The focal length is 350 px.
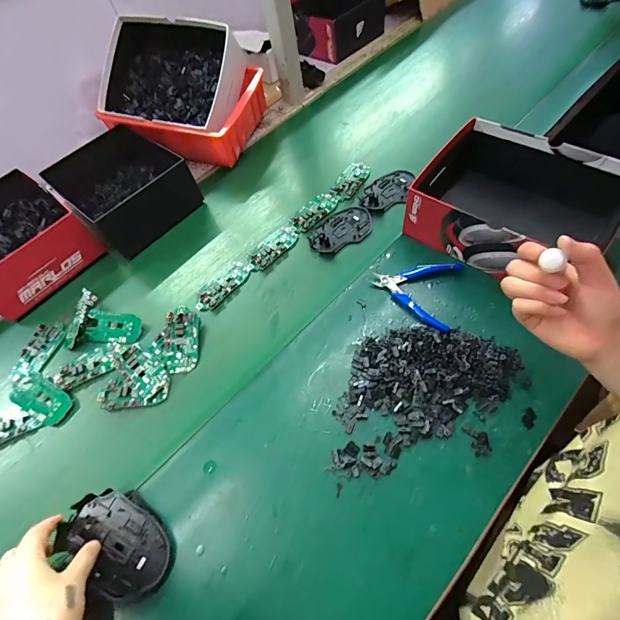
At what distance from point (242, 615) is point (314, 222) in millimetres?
517

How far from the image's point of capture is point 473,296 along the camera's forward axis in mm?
494

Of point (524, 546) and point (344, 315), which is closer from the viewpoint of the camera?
point (524, 546)

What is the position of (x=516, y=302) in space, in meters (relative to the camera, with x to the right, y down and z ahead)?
(0.205, -0.007, 0.346)

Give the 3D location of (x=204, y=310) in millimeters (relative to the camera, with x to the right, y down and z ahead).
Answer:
(-163, 1, 537)

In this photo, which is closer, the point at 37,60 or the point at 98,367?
the point at 98,367

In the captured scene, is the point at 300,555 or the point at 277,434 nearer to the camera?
the point at 300,555

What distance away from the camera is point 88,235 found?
59.1cm

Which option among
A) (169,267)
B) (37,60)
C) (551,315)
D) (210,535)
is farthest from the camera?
(37,60)

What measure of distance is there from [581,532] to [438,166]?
1.633 feet

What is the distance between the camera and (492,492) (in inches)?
14.69

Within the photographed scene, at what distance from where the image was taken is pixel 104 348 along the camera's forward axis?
520 mm

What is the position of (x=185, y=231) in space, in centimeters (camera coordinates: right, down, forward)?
(-26.7, -16.9, 74.9)

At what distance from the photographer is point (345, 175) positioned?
65.4 centimetres

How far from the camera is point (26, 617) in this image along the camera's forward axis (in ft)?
0.859

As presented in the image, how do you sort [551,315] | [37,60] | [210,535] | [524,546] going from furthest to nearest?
[37,60] → [210,535] → [551,315] → [524,546]

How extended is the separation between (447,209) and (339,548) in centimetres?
42.3

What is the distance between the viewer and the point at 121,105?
0.704m

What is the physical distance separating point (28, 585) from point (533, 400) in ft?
1.699

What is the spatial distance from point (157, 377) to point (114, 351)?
0.094m

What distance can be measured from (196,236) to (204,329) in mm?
320

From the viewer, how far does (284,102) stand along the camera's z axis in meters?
0.800

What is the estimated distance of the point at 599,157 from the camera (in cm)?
47.4
